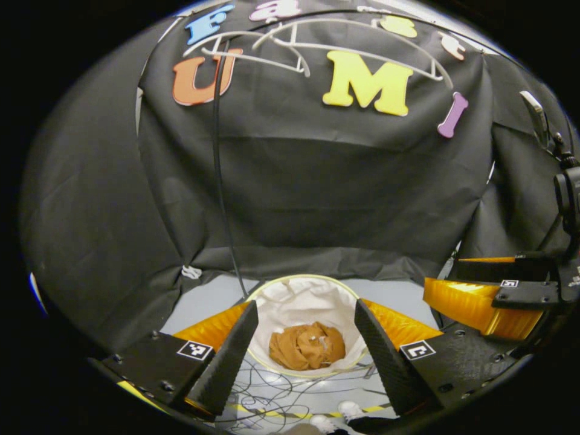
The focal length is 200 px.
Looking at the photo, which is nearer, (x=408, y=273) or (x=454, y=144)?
(x=454, y=144)

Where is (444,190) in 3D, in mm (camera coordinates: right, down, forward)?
(662, -142, 629)

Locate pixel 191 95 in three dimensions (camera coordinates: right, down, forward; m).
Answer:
(-0.387, -0.519, 0.519)

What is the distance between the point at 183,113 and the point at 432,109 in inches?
36.94

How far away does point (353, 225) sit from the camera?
773 mm

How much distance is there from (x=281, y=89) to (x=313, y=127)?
194mm

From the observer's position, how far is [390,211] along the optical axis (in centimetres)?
71.6

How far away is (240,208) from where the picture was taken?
759mm

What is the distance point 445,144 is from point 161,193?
120.2 cm

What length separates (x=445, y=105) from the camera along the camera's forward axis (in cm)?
43.9

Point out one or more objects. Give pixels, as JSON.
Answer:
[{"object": "laundry hamper", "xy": [286, 294]}, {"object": "brown clothes", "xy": [307, 346]}]

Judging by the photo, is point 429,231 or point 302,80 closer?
point 302,80

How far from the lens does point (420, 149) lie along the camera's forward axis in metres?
0.563

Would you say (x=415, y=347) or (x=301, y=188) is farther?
(x=301, y=188)

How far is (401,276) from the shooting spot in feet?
2.666

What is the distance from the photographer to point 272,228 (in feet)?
2.659

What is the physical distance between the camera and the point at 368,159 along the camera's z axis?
2.008 ft

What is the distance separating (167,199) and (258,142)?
1.599 ft
